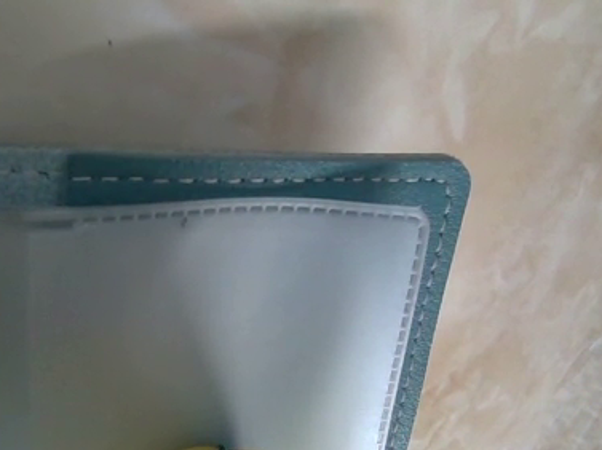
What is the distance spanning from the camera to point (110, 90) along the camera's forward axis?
0.08m

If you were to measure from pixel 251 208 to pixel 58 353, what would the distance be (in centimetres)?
3.2

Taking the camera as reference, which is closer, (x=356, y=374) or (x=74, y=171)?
(x=74, y=171)

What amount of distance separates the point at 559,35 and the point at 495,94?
2.5cm

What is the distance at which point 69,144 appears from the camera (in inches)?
2.96

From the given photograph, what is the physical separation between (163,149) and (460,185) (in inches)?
2.08

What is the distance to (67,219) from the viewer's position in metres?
0.07

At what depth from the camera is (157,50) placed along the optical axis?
0.260ft

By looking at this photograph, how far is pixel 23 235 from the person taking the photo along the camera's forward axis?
0.07 metres

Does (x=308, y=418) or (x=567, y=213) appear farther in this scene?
(x=567, y=213)

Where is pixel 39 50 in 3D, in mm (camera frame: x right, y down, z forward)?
(-29, -20, 68)

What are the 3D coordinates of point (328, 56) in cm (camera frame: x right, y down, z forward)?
(0.4, -2.6, 10.1)

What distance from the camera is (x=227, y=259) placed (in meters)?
0.09

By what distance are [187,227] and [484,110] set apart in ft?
0.28

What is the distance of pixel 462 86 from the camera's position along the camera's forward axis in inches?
5.19

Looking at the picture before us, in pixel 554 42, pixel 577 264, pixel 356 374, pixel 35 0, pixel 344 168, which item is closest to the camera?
pixel 35 0

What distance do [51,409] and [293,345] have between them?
0.132 feet

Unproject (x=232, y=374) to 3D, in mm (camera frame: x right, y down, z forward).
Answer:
(-11, 23, 97)

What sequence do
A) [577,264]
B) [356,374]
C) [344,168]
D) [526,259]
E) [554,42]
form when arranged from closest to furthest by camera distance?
[344,168], [356,374], [554,42], [526,259], [577,264]

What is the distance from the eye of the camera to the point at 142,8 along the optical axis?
0.249 feet

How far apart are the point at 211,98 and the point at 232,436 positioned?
0.06 m

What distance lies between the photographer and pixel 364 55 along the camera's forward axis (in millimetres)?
108
